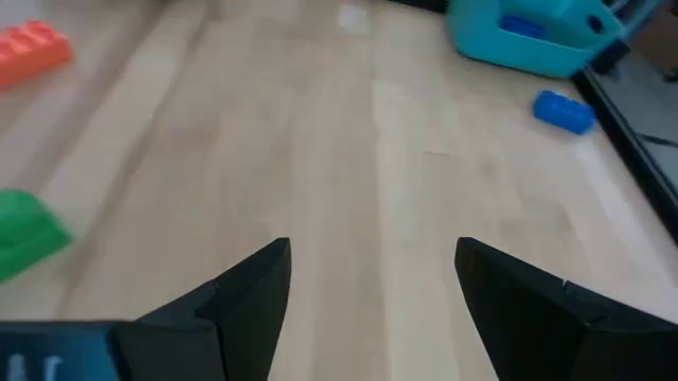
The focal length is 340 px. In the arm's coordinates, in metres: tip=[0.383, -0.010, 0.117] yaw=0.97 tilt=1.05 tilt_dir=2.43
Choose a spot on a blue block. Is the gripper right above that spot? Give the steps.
Blue block: pixel (561, 111)
Spot straight below the gripper: (319, 350)
Offset right in the image: about 0.262 m
Offset up in the image: about 0.261 m
Image right, in the arm's axes = (cos(yaw), sin(yaw)) = (cos(0.97), sin(0.97)) = (0.565, 0.825)
Image up, in the arm's axes = (-sin(yaw), cos(yaw)) = (-0.825, 0.565)
Move = offset right * image right + offset up * image up = 0.262 * (0.565, 0.825) + 0.261 * (-0.825, 0.565) = (-0.067, 0.364) m
Goal = tip + move = (0.383, -0.010) + (-0.067, 0.364) = (0.316, 0.354) m
Distance to move = sqrt((-0.067)^2 + 0.364^2) = 0.370 m
Lined up (within 0.02 m)? 0.370 >= 0.02, so no
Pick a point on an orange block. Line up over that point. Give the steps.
Orange block: pixel (36, 49)
Spot straight below the gripper: (319, 350)
Offset right in the image: about -0.236 m
Offset up in the image: about 0.199 m
Image right, in the arm's axes = (cos(yaw), sin(yaw)) = (cos(0.97), sin(0.97)) = (0.565, 0.825)
Image up, in the arm's axes = (-sin(yaw), cos(yaw)) = (-0.825, 0.565)
Move = offset right * image right + offset up * image up = -0.236 * (0.565, 0.825) + 0.199 * (-0.825, 0.565) = (-0.298, -0.082) m
Goal = tip + move = (0.383, -0.010) + (-0.298, -0.082) = (0.085, -0.092) m
Distance to move = sqrt((-0.298)^2 + (-0.082)^2) = 0.309 m
Lined up before the move (within 0.02 m)? 0.309 >= 0.02, so no
